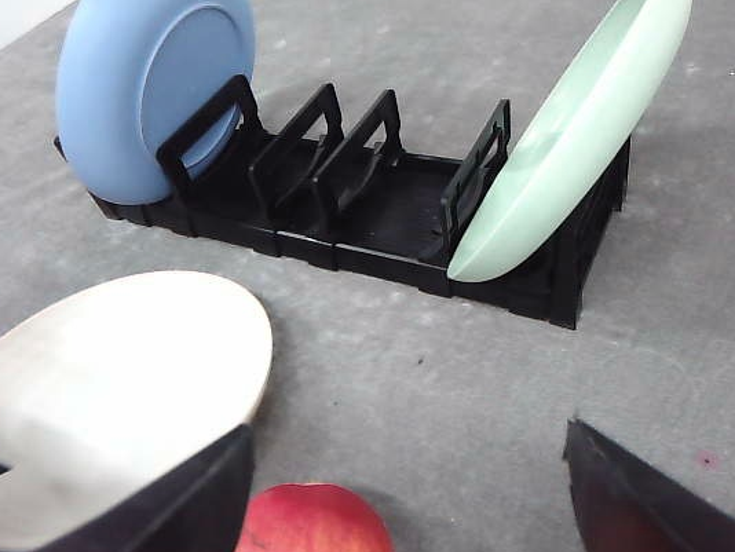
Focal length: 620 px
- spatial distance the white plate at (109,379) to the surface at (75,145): 15cm.
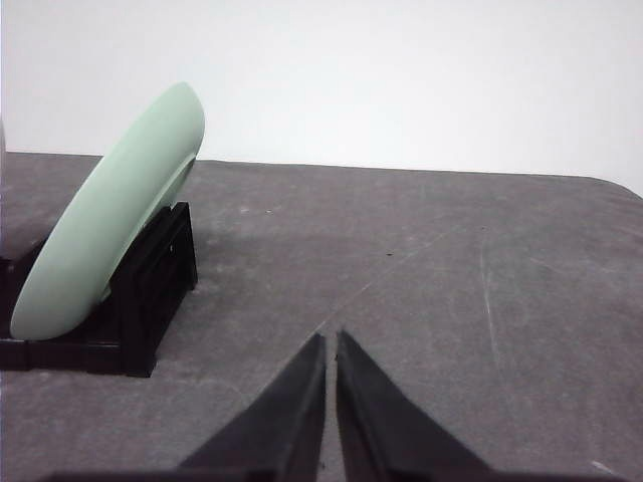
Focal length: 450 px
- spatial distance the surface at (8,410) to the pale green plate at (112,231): 14cm.
